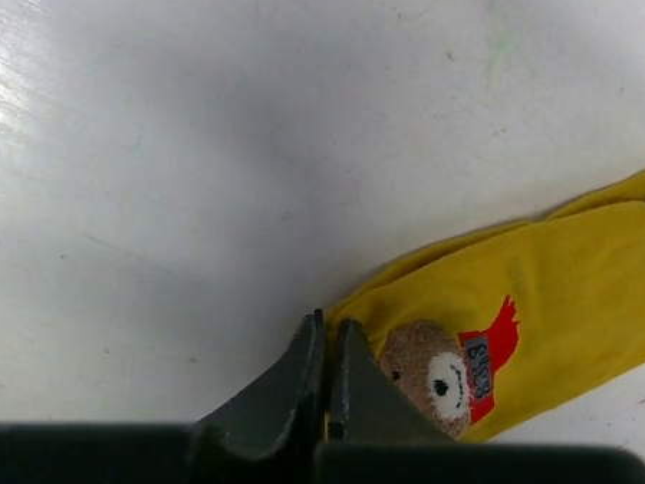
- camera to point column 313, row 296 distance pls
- 15.8 cm.
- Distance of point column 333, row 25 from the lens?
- 12.6 cm.
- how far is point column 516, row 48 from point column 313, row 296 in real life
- 8.4 cm.
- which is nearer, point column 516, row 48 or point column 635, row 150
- Point column 516, row 48.
